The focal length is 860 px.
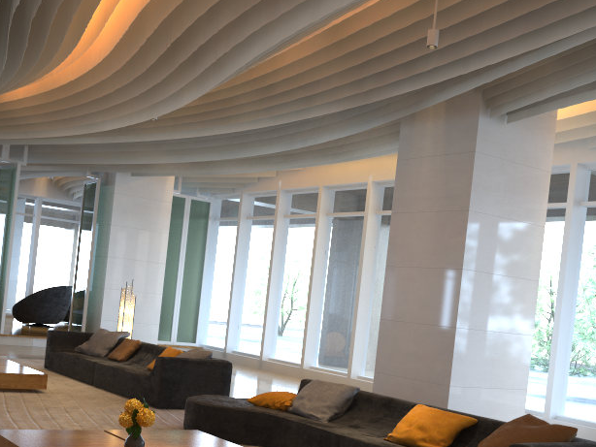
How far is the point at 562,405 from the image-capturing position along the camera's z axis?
1088 centimetres

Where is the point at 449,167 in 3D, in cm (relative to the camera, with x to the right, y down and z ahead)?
(165, -61, 945)

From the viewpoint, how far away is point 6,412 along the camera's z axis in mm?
8023

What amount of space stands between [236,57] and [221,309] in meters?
10.4

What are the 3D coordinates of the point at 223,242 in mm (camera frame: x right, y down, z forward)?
(-1600, 428, 18677)

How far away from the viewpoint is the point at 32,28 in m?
10.8

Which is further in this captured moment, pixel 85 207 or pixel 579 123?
pixel 85 207

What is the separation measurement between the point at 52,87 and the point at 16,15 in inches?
59.1

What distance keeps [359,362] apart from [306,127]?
449 cm

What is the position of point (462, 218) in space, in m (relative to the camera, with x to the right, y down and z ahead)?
(1.75, -0.05, 9.18)

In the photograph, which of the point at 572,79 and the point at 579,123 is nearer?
the point at 572,79

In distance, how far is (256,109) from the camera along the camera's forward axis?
10.9 meters

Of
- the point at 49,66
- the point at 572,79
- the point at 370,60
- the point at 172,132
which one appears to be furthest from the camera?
the point at 172,132

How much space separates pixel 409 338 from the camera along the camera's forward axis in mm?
9566

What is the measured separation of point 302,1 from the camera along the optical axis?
22.0ft

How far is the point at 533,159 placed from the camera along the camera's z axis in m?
9.70

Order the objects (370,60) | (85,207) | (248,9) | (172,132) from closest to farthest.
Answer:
(248,9)
(370,60)
(172,132)
(85,207)

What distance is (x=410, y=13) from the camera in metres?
7.70

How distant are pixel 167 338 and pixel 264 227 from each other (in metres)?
3.24

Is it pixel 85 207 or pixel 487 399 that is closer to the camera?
pixel 487 399

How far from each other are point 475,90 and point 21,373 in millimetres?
5827

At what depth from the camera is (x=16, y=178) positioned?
641 inches

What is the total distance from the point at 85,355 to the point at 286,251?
563 centimetres
